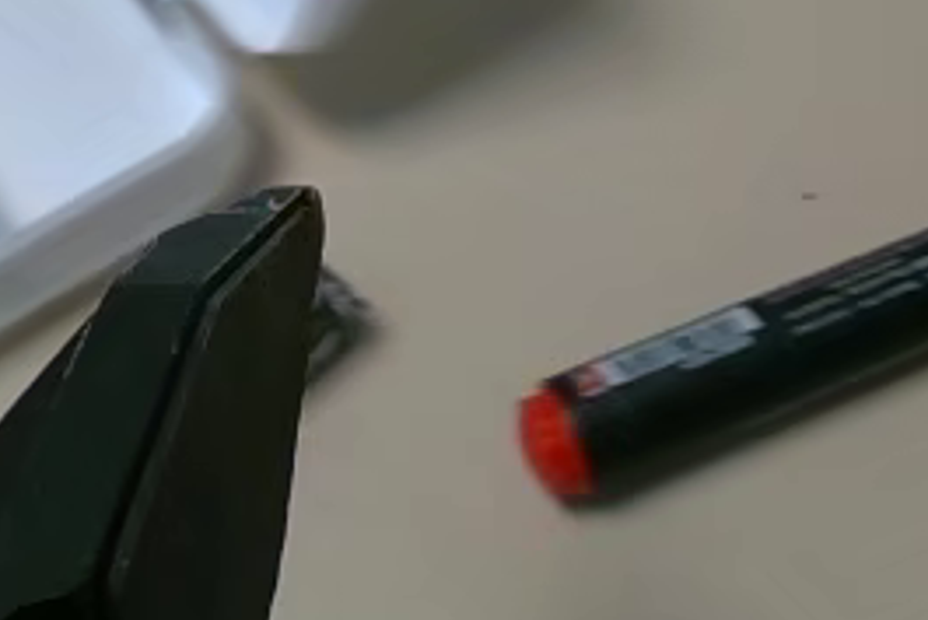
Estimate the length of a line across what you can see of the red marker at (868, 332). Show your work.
Real span ≈ 1.9 cm
Edge pixels: (839, 264), (887, 377)
Apparent span = sqrt((887 - 839)^2 + (377 - 264)^2) = 123 px
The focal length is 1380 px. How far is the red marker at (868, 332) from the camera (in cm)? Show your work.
Depth = focal length * real span / apparent span = 1380 * 1.9 / 123 = 21.3 cm
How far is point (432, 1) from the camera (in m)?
0.262
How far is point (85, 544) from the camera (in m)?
0.075
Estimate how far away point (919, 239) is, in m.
0.218
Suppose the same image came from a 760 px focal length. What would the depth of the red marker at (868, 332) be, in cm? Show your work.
Depth = focal length * real span / apparent span = 760 * 1.9 / 123 = 11.7 cm
